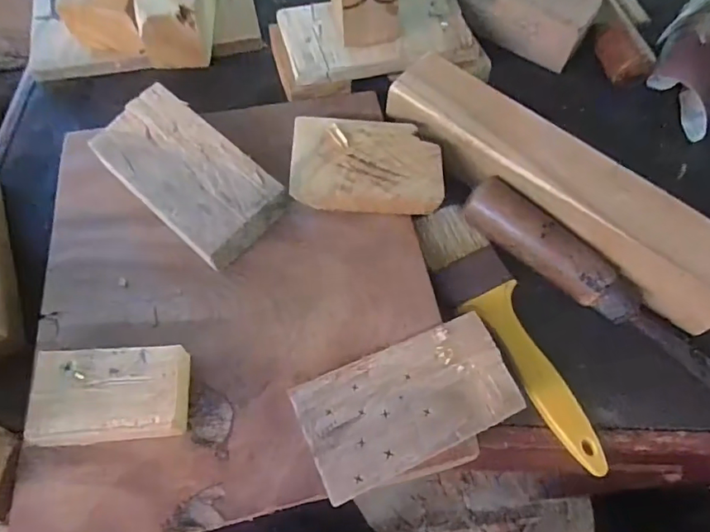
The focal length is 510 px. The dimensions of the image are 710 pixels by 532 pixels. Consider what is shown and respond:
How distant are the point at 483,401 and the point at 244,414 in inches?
4.97

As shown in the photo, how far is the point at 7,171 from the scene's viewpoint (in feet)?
1.280

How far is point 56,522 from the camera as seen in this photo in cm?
24.4

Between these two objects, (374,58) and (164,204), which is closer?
(164,204)

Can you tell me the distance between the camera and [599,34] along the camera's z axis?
40.3 cm

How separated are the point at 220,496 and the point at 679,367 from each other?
0.268 meters

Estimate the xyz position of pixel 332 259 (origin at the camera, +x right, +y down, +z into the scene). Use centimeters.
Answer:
(-1.4, -0.4, 30.9)

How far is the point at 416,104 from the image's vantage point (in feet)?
1.098

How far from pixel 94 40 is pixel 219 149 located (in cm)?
17.3

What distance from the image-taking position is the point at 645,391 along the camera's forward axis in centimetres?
29.9

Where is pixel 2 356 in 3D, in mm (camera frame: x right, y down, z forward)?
(-197, 51, 285)

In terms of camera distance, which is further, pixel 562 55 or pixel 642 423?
pixel 562 55

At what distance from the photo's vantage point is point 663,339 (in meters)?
0.304

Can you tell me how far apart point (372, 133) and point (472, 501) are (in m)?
0.805

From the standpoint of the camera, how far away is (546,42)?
1.293ft

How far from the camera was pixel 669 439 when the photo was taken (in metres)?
0.290

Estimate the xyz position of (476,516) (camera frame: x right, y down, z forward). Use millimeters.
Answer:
(217, 449, 911)

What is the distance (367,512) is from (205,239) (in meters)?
0.761

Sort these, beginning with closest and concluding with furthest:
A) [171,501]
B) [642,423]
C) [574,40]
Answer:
1. [171,501]
2. [642,423]
3. [574,40]

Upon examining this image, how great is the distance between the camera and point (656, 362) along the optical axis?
11.87 inches

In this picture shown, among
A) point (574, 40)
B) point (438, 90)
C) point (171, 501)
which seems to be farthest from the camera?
point (574, 40)

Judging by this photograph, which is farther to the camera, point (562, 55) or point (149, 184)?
point (562, 55)

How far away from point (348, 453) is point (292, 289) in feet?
0.320
